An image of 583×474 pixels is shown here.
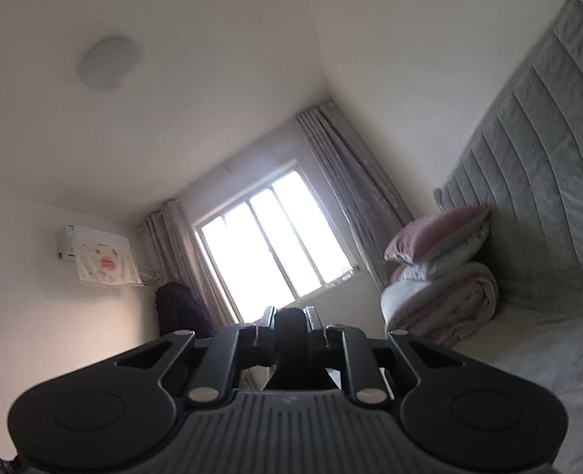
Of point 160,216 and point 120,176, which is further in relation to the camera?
point 160,216

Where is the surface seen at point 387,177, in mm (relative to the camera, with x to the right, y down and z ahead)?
(875, -549, 2493)

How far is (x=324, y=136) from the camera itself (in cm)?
264.8

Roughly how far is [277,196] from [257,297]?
1051 mm

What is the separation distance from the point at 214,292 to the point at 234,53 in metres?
2.193

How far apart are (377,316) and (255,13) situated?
2.570 meters

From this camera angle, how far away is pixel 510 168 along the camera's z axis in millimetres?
693

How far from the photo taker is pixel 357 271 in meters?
2.526

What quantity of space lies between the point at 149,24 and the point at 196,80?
2.155 feet

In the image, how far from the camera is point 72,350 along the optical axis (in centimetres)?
152.0

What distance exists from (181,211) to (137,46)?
6.598 ft

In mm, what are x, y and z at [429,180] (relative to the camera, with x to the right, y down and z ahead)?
(855, -354, 1613)

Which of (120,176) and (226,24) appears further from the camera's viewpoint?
(120,176)

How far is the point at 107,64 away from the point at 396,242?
193.2 centimetres

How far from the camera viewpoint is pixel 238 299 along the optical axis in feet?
9.462

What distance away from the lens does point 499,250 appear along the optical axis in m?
0.891

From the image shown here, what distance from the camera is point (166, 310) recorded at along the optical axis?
2.548m

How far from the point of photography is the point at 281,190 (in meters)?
2.980

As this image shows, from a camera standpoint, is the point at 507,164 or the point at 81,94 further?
the point at 81,94

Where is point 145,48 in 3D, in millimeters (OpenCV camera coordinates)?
(-885, -1156, 1309)

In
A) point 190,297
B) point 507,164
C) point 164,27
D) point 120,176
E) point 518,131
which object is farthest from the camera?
point 190,297

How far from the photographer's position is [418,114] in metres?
1.277

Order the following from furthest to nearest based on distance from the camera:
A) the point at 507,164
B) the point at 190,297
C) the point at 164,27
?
the point at 190,297, the point at 164,27, the point at 507,164
